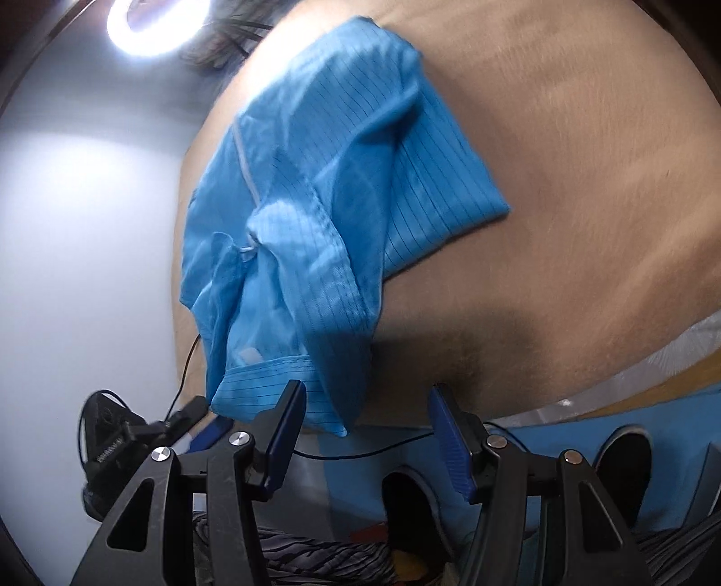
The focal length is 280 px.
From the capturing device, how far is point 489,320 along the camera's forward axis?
105 millimetres

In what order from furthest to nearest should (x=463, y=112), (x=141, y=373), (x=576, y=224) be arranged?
(x=141, y=373) → (x=463, y=112) → (x=576, y=224)

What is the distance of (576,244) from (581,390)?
0.188 ft

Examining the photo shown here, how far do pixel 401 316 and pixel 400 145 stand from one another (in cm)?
9.1

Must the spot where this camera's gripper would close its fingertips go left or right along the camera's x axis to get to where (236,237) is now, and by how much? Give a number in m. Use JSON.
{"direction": "left", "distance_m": 0.114}

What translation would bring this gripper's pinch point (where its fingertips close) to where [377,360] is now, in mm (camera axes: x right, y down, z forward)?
(9, -7, 15)

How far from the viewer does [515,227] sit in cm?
9.6

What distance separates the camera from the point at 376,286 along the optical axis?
0.139 m

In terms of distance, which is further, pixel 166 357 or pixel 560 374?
pixel 166 357

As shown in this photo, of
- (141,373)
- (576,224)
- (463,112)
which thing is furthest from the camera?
(141,373)

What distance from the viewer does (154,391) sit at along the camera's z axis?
0.428 meters

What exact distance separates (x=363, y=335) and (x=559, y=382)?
0.093 meters

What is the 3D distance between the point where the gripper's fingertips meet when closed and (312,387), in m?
0.028

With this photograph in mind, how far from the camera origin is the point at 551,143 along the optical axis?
0.244 ft

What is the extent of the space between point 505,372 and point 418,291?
55mm

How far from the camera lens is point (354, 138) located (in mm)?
126

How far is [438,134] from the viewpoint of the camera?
0.112 metres

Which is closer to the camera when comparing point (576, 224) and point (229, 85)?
point (576, 224)

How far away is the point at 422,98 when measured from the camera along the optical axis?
0.372 feet

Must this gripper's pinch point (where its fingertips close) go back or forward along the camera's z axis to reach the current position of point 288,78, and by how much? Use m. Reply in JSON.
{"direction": "forward", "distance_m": 0.033}

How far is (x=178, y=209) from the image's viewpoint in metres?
0.558

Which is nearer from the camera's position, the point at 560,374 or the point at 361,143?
the point at 560,374

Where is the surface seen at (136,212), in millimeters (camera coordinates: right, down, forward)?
(-566, -236, 498)

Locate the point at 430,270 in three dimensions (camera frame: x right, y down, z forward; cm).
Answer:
(3.3, -1.6, 12.5)

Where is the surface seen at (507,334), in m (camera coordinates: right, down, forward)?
(0.060, 0.012, 0.100)

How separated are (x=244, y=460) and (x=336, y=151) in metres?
0.155

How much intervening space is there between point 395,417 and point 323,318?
65 mm
